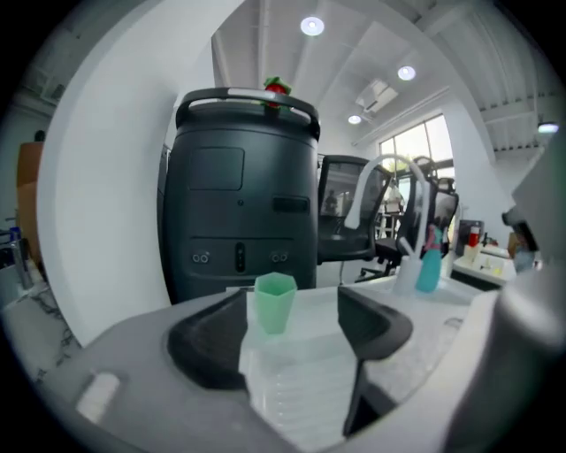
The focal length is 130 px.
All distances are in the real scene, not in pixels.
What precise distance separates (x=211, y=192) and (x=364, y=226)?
92.8 cm

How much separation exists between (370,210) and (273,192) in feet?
2.470

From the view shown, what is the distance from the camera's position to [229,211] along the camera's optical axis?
1.161 ft

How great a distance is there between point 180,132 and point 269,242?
0.463 metres

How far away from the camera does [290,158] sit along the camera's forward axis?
1.300ft

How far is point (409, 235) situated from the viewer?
0.839 m

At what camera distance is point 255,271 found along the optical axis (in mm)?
381

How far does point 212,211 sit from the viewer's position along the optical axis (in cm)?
34.3

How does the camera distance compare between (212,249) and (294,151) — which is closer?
(212,249)

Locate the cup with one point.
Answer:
(274, 300)

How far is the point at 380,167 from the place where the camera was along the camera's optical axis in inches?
26.62

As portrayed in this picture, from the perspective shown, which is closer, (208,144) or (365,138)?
(208,144)

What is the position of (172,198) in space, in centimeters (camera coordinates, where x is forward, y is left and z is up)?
(31.6, 33.8, 7.6)

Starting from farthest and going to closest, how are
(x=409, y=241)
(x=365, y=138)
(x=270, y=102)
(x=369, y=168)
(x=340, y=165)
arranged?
(x=365, y=138)
(x=409, y=241)
(x=340, y=165)
(x=270, y=102)
(x=369, y=168)

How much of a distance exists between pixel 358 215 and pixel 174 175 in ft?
1.643

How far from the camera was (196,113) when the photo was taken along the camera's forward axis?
0.299 meters

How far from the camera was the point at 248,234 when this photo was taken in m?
0.371

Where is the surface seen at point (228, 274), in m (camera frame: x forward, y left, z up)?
(0.361, 0.173, -0.148)
